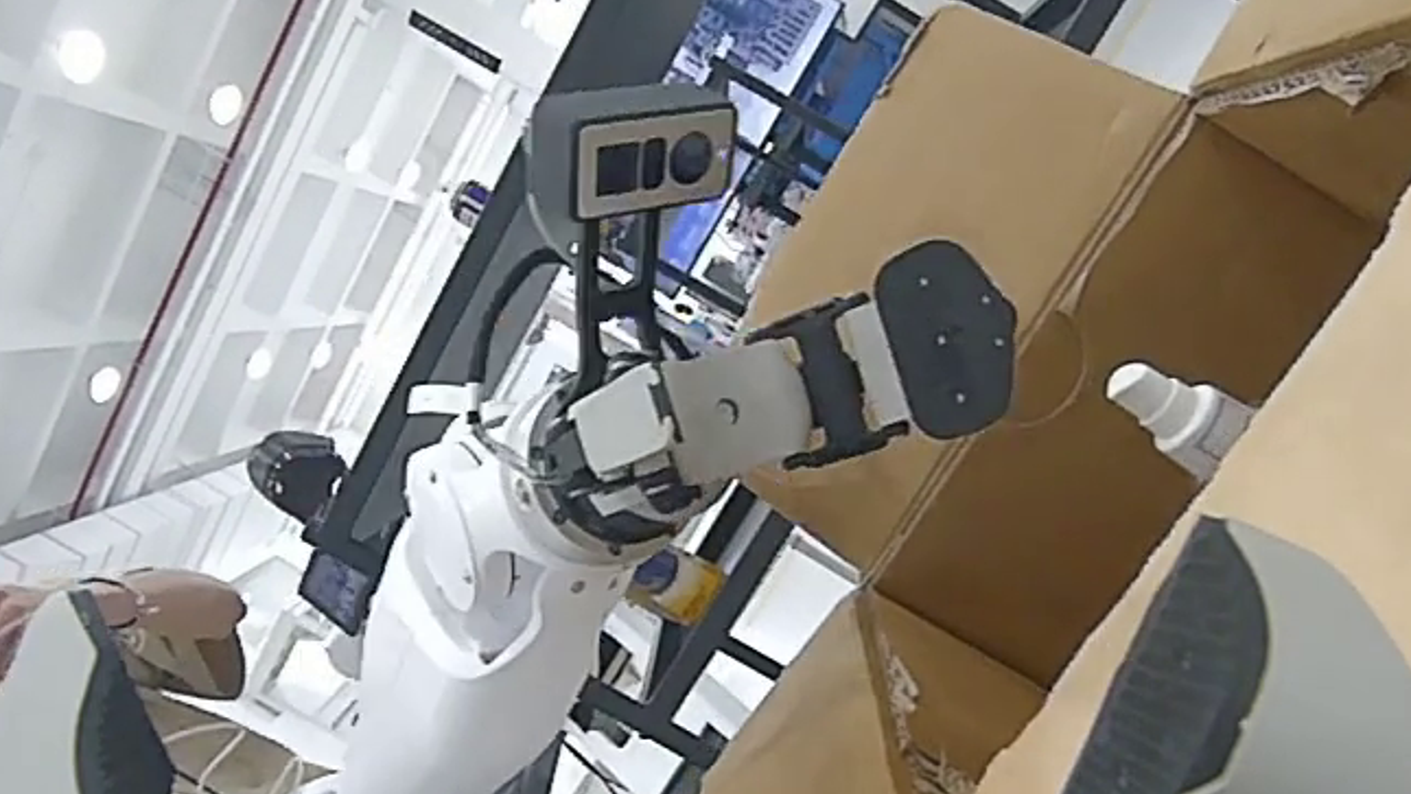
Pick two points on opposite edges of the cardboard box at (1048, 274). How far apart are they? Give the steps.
Physical span ≈ 17.7 cm
Edge pixels: (850, 142), (1205, 379)
Span in pixels = √((1205 - 850)² + (379 - 142)²) = 427 px
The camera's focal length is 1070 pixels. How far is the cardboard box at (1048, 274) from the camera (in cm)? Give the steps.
Depth = focal length · physical span / span in pixels = 1070 · 17.7 / 427 = 44.4 cm
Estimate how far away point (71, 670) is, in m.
0.097
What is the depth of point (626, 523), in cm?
38.6
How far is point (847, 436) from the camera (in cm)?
34.3
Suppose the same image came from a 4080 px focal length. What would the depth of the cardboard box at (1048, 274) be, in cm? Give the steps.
Depth = focal length · physical span / span in pixels = 4080 · 17.7 / 427 = 169.1 cm
